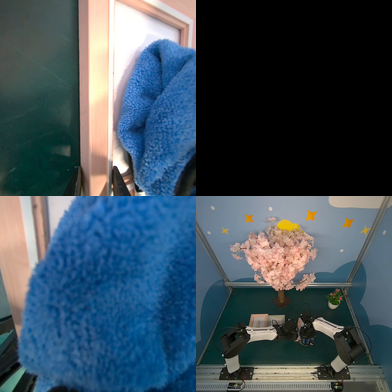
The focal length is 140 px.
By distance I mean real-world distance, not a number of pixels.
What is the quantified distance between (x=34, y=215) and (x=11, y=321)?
0.248ft

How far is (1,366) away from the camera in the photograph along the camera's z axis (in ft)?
0.268

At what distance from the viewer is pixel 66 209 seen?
0.244 ft

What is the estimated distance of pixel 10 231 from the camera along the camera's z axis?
8.1 centimetres

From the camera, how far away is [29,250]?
84mm

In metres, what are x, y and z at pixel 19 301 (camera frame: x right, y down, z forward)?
(-0.053, 0.005, 0.100)

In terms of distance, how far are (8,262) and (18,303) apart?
0.026m

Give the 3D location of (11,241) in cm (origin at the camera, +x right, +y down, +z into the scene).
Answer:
(-4.8, -2.7, 8.3)

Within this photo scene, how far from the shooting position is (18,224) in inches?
3.09

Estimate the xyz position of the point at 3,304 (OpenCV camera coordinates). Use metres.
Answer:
(-0.087, 0.010, 0.136)

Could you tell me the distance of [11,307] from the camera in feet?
0.336

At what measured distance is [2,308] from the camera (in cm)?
13.9

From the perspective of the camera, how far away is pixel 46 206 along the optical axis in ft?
0.248

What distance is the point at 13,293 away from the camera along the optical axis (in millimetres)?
98
